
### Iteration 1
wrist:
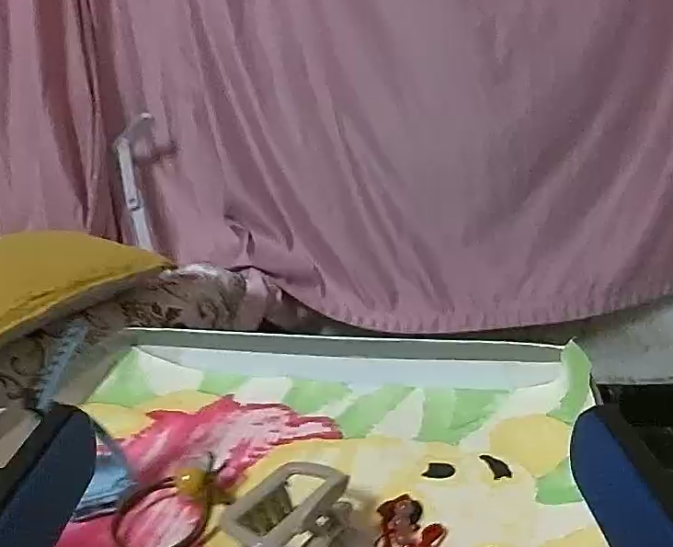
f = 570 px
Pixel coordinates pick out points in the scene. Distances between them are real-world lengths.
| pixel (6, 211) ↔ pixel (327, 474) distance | 181.1cm |
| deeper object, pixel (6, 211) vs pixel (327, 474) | Pixel (6, 211) |
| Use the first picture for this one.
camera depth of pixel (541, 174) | 119.4cm |

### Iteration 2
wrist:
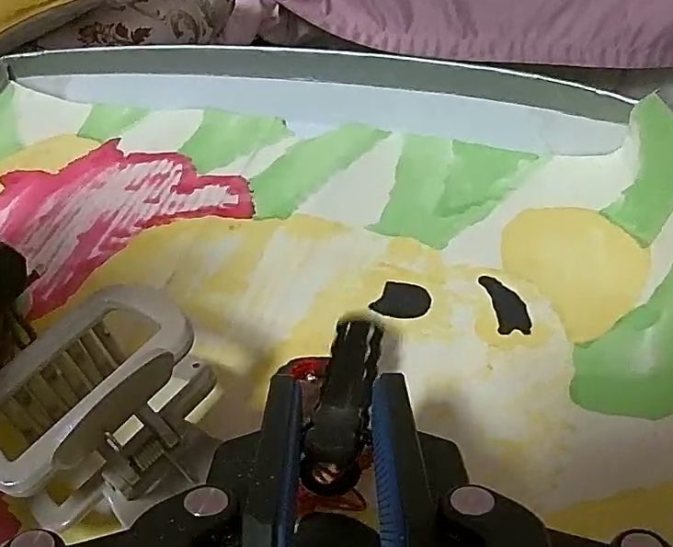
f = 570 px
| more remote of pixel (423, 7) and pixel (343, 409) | Pixel (423, 7) |
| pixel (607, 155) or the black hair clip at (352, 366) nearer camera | The black hair clip at (352, 366) |

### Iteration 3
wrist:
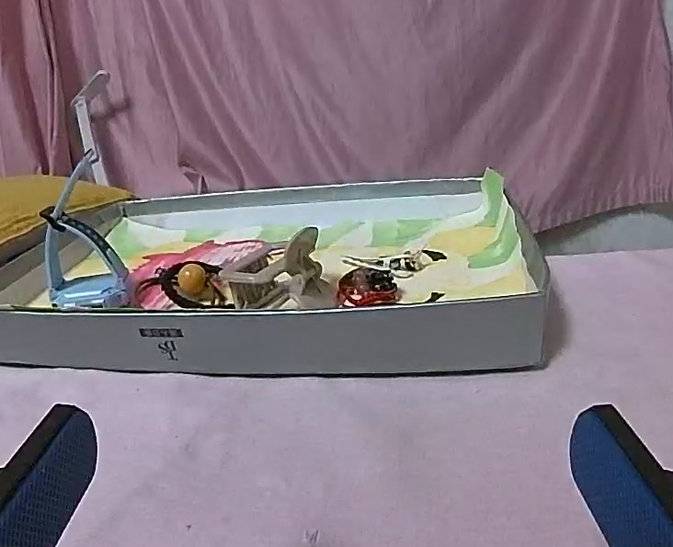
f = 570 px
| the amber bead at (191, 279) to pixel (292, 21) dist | 112.9cm |
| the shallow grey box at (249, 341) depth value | 25.8cm |
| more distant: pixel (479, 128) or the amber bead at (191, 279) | Pixel (479, 128) |
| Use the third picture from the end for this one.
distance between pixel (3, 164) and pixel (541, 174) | 161.1cm |
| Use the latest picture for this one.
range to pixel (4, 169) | 157.2cm |
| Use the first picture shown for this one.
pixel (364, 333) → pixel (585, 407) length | 117.4cm |
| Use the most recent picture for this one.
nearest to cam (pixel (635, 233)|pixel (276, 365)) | Pixel (276, 365) |
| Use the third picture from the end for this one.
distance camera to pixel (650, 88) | 105.0cm |
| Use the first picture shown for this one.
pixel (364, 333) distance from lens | 146.7cm |
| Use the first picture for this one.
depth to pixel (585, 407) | 29.8cm |
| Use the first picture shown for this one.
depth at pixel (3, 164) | 160.4cm |
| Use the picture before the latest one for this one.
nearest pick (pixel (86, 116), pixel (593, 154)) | Pixel (593, 154) |
